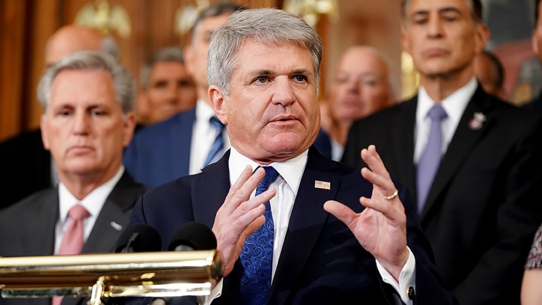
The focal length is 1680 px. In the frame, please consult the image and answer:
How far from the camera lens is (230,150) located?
5.57m

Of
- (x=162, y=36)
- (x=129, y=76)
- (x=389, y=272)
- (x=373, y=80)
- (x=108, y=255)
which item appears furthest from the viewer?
(x=162, y=36)

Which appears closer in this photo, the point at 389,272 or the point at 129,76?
the point at 389,272

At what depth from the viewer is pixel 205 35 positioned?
9.43m

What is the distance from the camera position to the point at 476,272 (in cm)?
729

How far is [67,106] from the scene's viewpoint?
748 cm

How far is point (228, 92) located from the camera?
5426mm

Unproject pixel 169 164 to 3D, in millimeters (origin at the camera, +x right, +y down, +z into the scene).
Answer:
(-540, 62, 8937)

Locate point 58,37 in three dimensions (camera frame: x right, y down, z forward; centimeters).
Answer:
(-128, -69, 1010)

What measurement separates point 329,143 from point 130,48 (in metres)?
4.20

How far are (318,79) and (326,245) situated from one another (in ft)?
2.12

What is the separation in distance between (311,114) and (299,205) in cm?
32

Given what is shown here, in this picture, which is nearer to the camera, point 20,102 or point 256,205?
point 256,205

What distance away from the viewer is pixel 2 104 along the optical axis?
1263 centimetres

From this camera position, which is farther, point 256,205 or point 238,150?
point 238,150

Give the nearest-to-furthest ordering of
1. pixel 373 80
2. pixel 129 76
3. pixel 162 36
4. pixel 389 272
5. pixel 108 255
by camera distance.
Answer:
pixel 108 255
pixel 389 272
pixel 129 76
pixel 373 80
pixel 162 36

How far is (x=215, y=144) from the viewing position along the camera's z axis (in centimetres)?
882

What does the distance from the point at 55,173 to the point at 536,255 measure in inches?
151

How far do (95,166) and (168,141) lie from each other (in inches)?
69.4

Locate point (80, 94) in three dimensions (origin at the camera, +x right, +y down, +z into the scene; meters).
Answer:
(-0.85, -0.26, 7.47)

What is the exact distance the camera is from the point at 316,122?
5387 mm

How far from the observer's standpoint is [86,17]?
523 inches

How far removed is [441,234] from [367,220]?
281 cm
